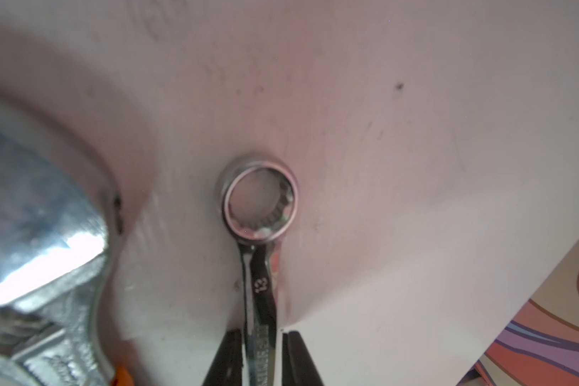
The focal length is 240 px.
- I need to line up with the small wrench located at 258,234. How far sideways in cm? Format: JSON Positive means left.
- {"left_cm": 0.4}
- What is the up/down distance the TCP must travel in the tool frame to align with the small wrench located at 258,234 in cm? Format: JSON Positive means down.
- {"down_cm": -5.1}
